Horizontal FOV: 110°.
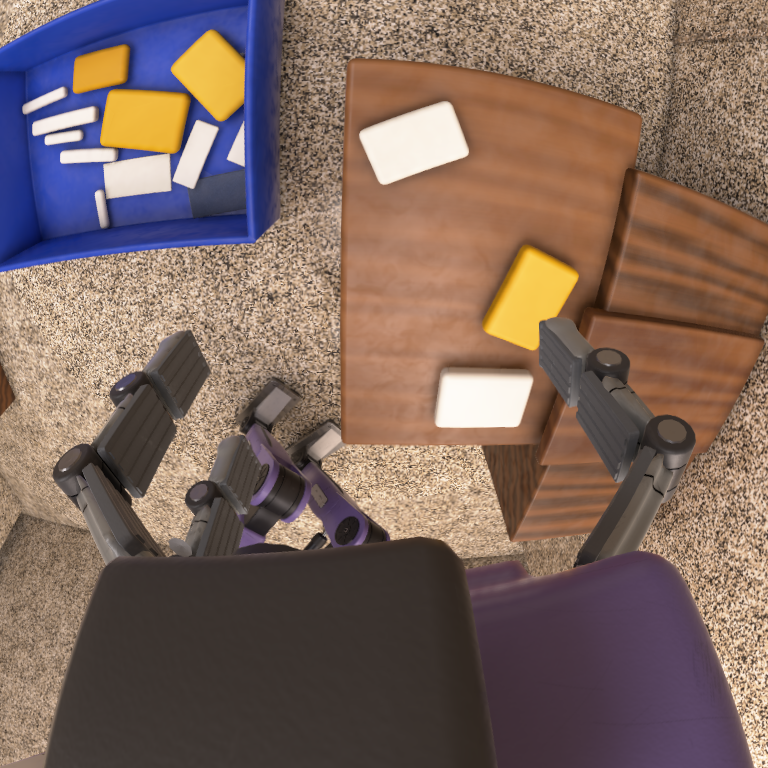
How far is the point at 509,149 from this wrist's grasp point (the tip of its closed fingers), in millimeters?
393

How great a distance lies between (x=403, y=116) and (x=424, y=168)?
0.06m

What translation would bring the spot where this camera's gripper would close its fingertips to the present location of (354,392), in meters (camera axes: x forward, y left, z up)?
(0.434, 0.041, -0.017)

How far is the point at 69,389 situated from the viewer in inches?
41.66

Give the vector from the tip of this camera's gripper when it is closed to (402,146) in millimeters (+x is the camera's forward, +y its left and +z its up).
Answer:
(227, -22, 254)

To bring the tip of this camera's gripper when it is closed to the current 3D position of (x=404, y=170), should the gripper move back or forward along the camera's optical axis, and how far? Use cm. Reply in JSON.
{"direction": "forward", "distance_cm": 24.3}

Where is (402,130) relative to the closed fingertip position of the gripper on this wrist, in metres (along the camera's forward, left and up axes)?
(0.217, -0.022, 0.269)

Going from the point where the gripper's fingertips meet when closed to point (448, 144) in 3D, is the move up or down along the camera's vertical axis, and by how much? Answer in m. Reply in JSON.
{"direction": "up", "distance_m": 0.258}

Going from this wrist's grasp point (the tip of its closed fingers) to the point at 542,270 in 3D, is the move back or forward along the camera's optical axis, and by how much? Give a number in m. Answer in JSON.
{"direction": "forward", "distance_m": 0.304}

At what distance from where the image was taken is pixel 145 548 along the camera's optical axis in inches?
2.48

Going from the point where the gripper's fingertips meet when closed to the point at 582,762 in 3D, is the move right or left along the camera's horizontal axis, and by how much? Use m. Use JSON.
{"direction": "right", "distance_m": 0.020}

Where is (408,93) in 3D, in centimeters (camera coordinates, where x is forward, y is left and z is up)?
(36.0, -2.7, 32.0)

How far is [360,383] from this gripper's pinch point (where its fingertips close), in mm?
426

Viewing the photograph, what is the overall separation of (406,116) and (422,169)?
6.4 cm

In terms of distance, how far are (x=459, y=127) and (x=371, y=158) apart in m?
0.10

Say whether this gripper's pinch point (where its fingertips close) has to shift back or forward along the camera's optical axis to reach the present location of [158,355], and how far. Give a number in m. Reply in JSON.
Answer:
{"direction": "back", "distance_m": 0.031}

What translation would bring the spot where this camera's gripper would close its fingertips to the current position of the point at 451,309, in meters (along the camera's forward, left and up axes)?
(0.363, -0.091, 0.094)

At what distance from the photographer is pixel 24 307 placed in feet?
2.88

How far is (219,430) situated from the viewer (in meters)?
1.17

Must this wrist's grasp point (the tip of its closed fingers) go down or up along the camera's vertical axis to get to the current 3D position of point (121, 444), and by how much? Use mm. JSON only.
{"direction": "down", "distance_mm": 20}
